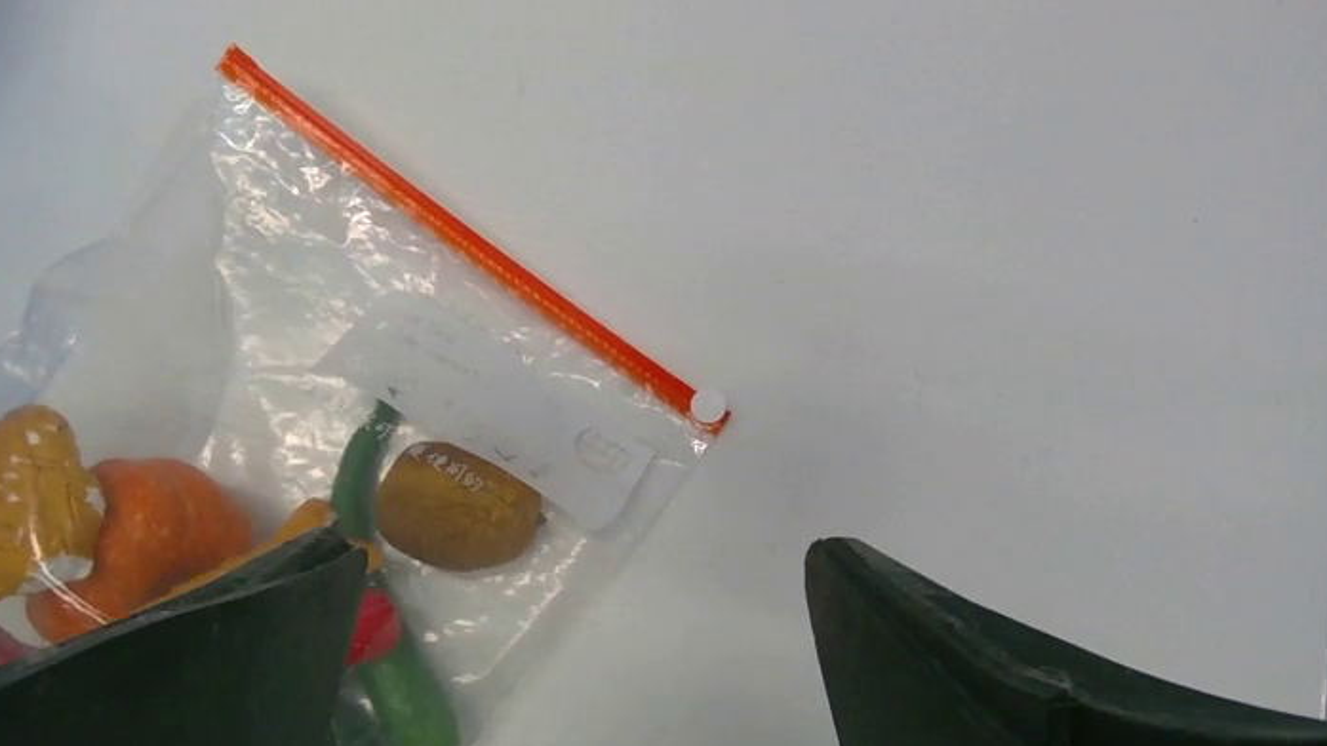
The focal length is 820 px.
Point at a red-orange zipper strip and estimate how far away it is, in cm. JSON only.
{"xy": [240, 69], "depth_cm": 39.2}
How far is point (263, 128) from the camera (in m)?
0.390
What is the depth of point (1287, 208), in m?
0.418
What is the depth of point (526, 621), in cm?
35.7
